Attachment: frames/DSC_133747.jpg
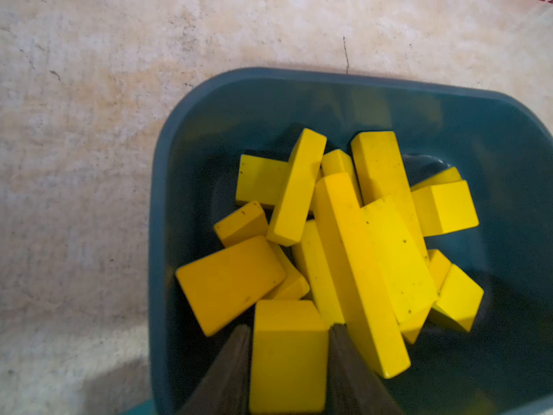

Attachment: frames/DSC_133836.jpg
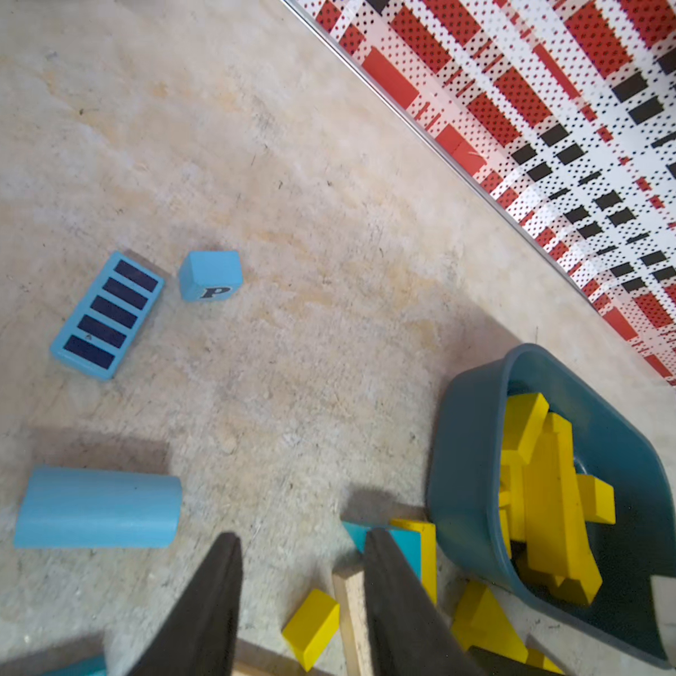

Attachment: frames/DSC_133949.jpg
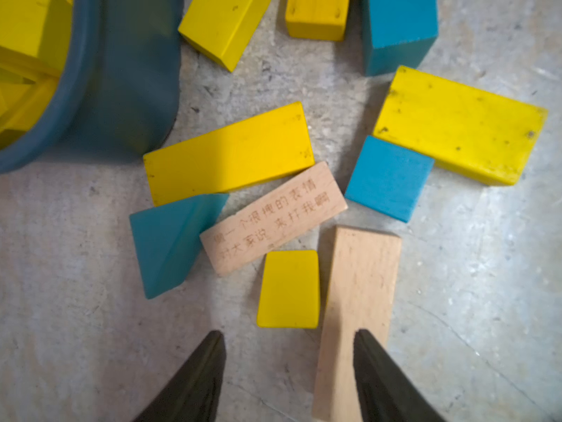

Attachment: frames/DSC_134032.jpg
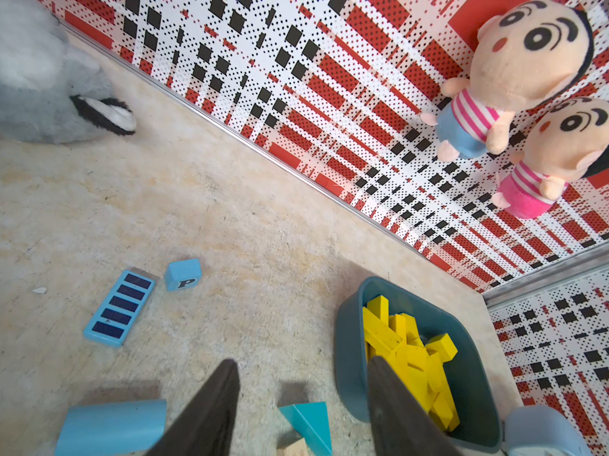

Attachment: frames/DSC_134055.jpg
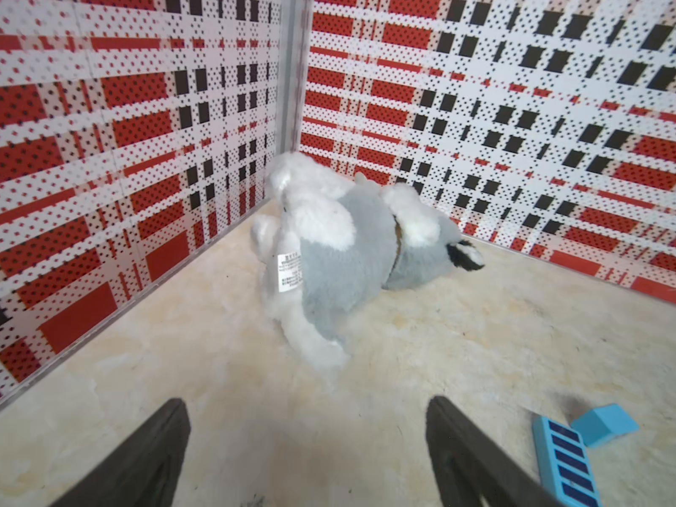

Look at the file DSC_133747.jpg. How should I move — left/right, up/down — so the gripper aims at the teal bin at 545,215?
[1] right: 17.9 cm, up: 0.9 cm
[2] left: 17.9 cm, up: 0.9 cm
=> [1]
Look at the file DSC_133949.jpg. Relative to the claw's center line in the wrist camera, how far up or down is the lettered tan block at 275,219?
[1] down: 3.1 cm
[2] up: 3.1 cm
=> [2]
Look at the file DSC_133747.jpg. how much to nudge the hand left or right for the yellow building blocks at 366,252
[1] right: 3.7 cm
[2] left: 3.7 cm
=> [1]
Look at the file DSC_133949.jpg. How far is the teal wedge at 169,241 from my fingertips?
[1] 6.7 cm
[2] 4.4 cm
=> [1]
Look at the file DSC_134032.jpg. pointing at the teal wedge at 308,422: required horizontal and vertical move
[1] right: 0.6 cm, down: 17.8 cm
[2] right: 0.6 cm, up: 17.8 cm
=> [1]
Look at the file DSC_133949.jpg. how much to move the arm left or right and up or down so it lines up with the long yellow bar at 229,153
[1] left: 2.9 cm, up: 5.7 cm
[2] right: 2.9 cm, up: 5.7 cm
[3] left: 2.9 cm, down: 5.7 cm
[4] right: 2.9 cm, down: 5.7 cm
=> [1]
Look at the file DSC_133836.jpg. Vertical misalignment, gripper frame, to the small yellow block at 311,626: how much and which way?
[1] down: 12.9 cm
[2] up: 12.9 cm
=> [1]
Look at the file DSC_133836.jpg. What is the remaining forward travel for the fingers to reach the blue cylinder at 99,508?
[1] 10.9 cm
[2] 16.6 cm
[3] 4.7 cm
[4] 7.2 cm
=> [3]
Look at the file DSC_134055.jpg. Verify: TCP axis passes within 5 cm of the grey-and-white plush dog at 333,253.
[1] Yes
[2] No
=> [1]
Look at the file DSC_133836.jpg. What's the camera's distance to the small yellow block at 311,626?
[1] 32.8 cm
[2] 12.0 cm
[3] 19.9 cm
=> [3]
